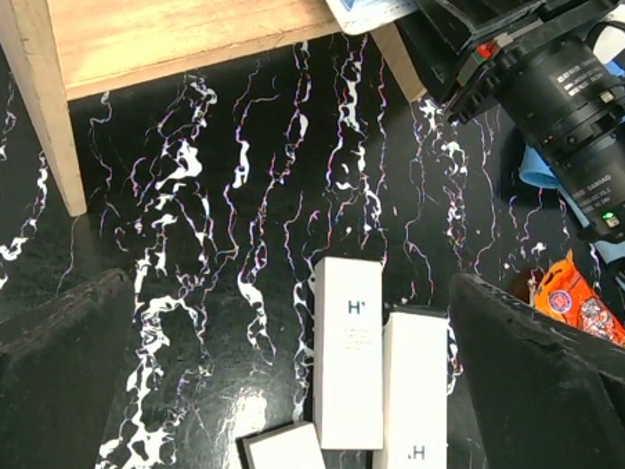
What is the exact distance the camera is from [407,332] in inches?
19.82

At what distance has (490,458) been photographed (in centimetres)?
12.2

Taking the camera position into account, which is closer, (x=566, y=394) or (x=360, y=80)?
(x=566, y=394)

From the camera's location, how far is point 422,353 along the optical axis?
503 mm

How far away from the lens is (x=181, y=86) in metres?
0.539

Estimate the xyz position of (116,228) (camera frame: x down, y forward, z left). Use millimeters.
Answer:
(-5, 481, 176)

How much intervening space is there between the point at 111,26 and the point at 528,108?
0.242 m

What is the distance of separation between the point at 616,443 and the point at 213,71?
0.539 meters

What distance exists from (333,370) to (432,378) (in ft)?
0.315

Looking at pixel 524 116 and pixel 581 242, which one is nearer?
pixel 524 116

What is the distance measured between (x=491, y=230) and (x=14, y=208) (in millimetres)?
484

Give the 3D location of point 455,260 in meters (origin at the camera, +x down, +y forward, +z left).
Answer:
(0.028, 0.584, -0.154)

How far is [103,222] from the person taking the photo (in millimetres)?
478

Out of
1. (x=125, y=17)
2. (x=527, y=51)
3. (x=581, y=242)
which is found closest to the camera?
(x=527, y=51)

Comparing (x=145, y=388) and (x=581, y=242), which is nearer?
(x=145, y=388)

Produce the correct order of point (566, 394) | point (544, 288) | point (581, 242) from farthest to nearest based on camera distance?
point (581, 242) → point (544, 288) → point (566, 394)

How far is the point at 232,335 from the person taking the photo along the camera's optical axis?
488 mm

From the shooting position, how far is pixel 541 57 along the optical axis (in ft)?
0.963

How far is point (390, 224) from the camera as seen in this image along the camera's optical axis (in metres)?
0.572

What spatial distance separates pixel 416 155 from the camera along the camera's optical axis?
607 millimetres

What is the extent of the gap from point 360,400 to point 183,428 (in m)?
0.152

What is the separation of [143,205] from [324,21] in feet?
0.811

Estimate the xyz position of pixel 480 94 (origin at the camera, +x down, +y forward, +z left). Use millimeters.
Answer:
(-82, 315, -98)
